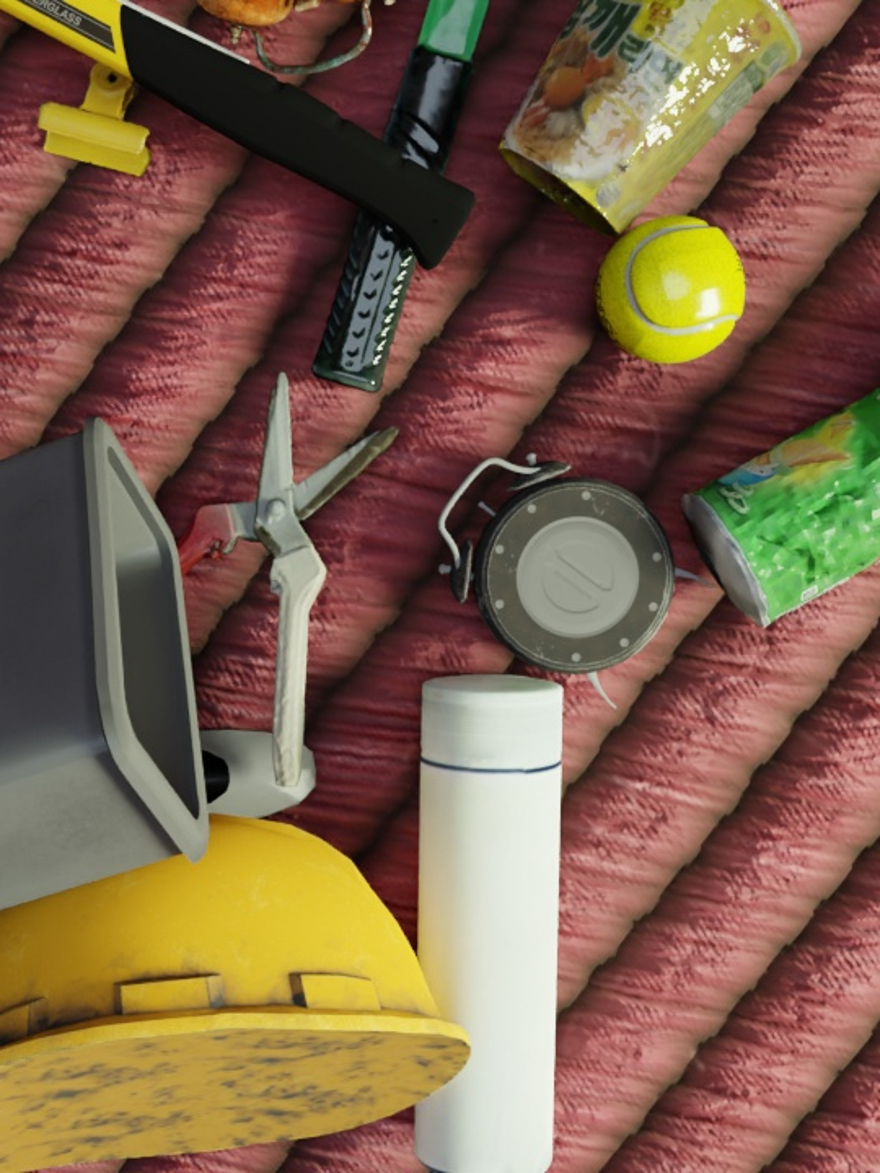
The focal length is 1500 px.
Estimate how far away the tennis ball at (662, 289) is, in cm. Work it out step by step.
Edge pixels: (596, 289), (746, 289)
True span ≈ 6.8 cm
Apparent span = 746 − 596 = 150 px
Depth = focal length × true span ÷ apparent span = 1500 × 6.8 ÷ 150 = 68.0 cm
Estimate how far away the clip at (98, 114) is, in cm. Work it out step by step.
Edge pixels: (99, 63), (99, 166)
True span ≈ 4.9 cm
Apparent span = 166 − 63 = 103 px
Depth = focal length × true span ÷ apparent span = 1500 × 4.9 ÷ 103 = 71.4 cm
